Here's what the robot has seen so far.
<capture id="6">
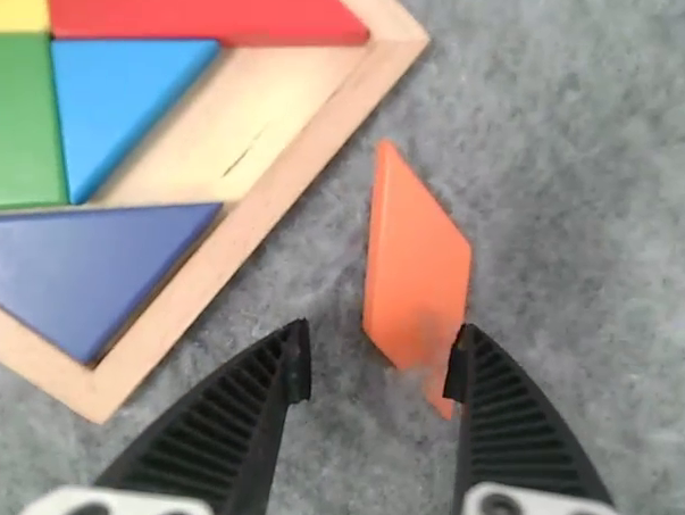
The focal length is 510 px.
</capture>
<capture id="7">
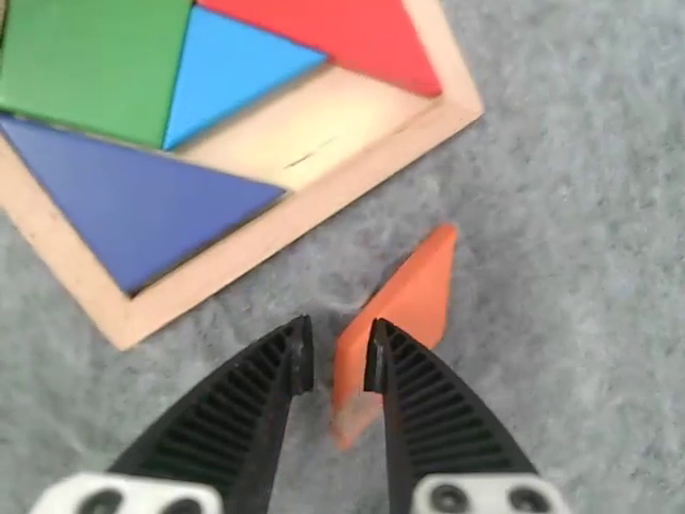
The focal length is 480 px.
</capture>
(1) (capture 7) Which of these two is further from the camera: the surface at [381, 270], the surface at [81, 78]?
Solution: surface at [381, 270]
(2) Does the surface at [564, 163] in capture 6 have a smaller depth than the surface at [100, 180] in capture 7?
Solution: no
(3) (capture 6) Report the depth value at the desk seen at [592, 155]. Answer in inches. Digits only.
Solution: 5.7
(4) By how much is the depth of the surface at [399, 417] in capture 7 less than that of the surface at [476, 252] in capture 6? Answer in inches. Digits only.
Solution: 1.9
